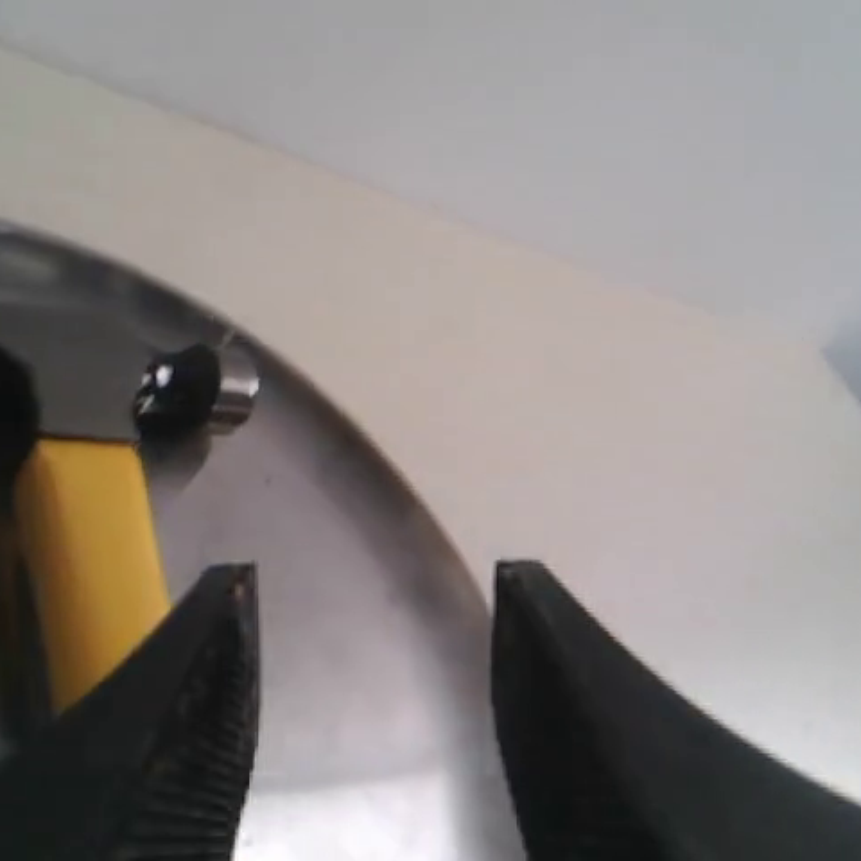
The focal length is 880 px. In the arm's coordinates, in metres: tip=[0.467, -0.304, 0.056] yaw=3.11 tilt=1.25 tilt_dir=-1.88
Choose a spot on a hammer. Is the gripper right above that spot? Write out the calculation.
Hammer: at (45, 399)
Where the gripper would land: (84, 813)
Offset right in the image ≈ -0.037 m
Offset up in the image ≈ 0.072 m
Image right, in the arm's axes = (cos(yaw), sin(yaw)) = (cos(3.11), sin(3.11)) = (-1.000, 0.032)
Image up, in the arm's axes = (-sin(yaw), cos(yaw)) = (-0.032, -1.000)
Move = offset right * image right + offset up * image up = -0.037 * (-1.000, 0.032) + 0.072 * (-0.032, -1.000) = (0.035, -0.073) m
Goal = tip + move = (0.467, -0.304) + (0.035, -0.073) = (0.502, -0.377) m
Distance to move = sqrt(0.035^2 + (-0.073)^2) = 0.081 m
Lined up (within 0.02 m)? 0.081 >= 0.02, so no
